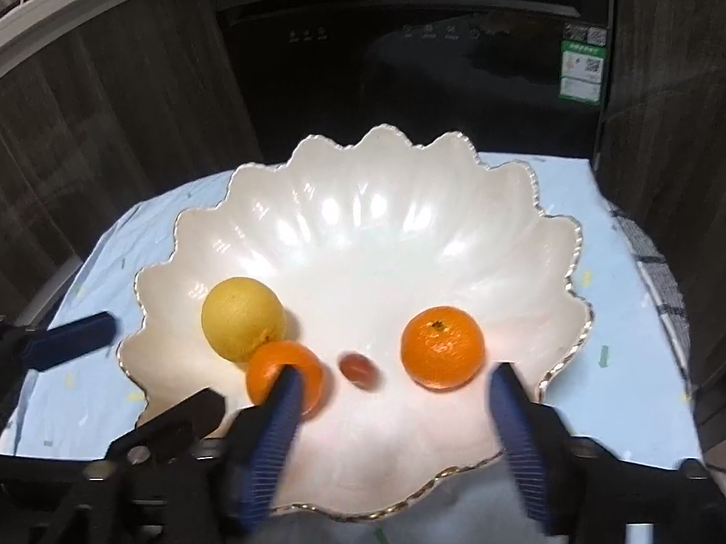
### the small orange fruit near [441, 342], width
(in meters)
~0.046 m

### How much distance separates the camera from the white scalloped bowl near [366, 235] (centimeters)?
~31.2 cm

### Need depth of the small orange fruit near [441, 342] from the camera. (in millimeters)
~205 mm

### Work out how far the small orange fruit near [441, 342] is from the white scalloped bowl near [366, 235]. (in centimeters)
~13.4 cm

